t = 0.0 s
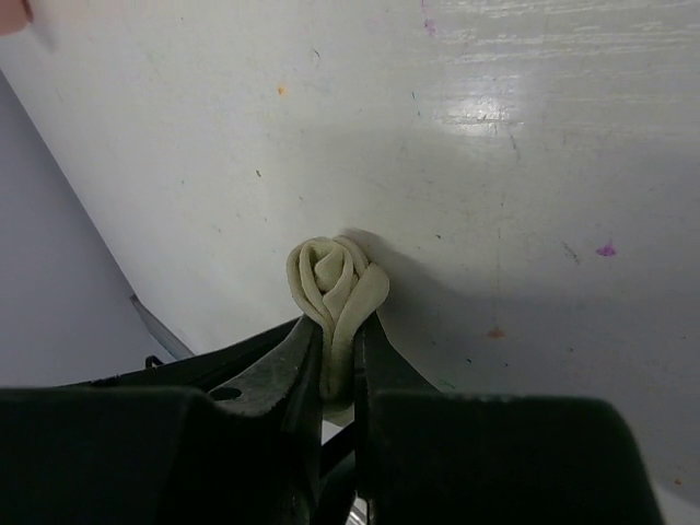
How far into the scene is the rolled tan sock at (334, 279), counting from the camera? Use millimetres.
Looks like 131 millimeters.
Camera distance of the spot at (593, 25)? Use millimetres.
The camera is 64 millimeters from the spot at (593, 25).
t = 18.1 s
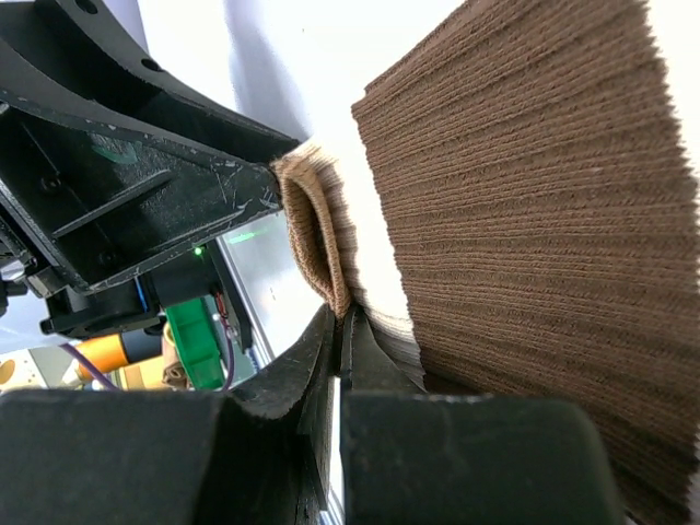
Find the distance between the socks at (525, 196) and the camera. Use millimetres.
It's 71 millimeters away.
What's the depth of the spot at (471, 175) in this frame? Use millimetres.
It's 80 millimeters away.
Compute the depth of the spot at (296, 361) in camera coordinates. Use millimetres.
92 millimeters or so.
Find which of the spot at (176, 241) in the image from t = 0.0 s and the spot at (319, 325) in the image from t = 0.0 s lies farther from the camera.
The spot at (176, 241) in the image from t = 0.0 s is further.
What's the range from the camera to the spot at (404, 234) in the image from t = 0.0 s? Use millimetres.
121 millimeters.
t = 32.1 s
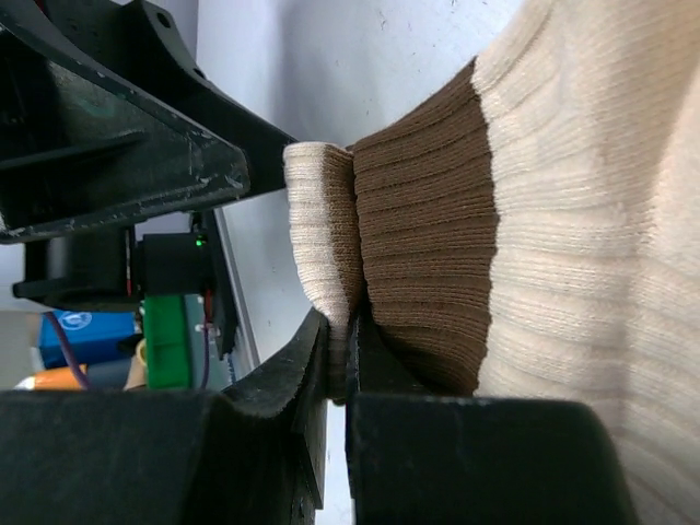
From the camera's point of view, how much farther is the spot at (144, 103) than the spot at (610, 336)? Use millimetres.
The gap is 68 millimeters.
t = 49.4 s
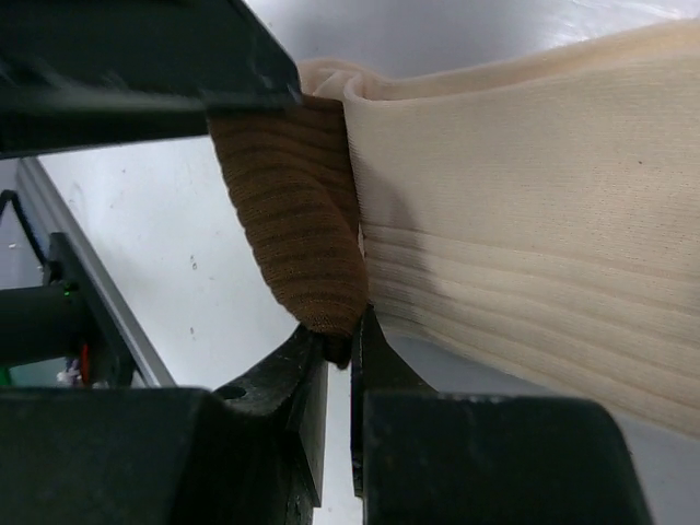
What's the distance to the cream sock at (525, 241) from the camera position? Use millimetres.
Roughly 112 millimeters.
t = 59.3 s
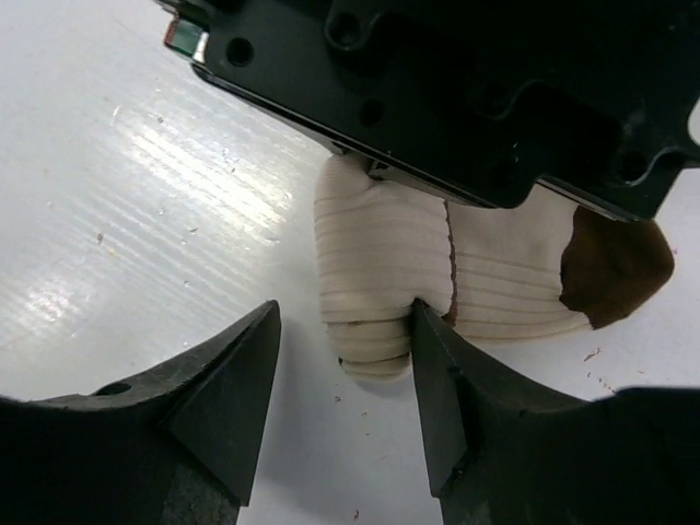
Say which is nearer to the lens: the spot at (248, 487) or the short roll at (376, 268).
The spot at (248, 487), I think.
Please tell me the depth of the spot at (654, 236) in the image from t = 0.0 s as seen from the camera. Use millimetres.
73 millimeters, roughly.
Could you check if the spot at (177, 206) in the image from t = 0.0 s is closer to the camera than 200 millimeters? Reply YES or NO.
NO
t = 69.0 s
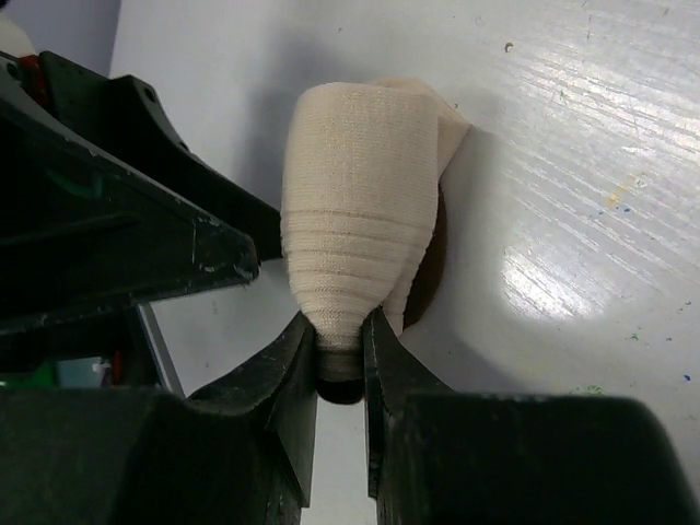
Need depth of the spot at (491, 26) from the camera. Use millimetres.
Roughly 132 millimeters.
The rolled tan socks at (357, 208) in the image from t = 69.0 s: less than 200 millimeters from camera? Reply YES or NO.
YES
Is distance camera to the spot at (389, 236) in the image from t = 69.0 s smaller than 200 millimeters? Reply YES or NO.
YES
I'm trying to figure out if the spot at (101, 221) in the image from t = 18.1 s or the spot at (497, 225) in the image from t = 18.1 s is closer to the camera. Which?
The spot at (497, 225) in the image from t = 18.1 s is the nearer one.
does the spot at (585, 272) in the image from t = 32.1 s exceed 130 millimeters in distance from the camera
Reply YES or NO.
NO
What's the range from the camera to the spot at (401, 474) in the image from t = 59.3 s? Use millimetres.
Depth: 164 millimeters.
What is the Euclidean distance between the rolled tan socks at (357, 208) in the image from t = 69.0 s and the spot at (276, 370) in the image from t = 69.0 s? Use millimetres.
53 millimeters or so.
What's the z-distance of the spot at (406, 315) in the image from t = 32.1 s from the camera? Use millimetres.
Approximately 111 millimeters.
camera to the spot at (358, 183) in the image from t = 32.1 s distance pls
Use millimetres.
Its depth is about 132 millimeters.
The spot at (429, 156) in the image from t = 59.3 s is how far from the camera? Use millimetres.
Maybe 61 millimeters.
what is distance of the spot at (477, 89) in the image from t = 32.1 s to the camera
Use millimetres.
The depth is 88 millimeters.
